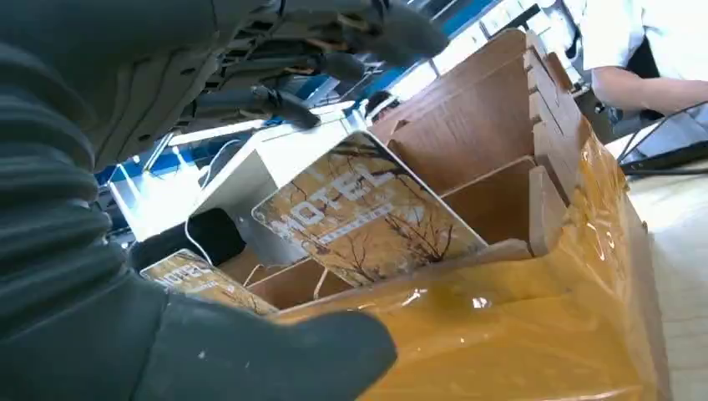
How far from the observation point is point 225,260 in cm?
74.7

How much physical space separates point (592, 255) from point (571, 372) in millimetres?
30

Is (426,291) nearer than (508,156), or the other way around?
(426,291)

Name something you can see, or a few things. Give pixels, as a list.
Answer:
- wooden box (500, 125)
- tan hotel card (367, 214)

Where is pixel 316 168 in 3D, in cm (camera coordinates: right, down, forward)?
(-1.1, -0.9, 8.8)

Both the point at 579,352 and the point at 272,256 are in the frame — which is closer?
the point at 579,352

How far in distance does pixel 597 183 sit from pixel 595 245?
0.167ft

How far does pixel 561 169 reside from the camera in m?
0.110

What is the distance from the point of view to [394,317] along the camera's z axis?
0.113m

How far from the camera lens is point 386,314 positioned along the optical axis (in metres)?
0.114

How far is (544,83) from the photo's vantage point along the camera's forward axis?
0.152 meters

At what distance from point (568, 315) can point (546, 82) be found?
0.111 meters

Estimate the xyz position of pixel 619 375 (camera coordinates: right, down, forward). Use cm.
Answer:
(6.1, 4.0, 8.4)

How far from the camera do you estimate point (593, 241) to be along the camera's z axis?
97 mm

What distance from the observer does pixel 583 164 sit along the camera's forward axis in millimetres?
134

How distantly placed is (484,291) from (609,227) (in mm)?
56

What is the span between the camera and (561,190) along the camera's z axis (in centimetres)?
10.2

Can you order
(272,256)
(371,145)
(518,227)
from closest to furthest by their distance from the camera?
(371,145) → (518,227) → (272,256)
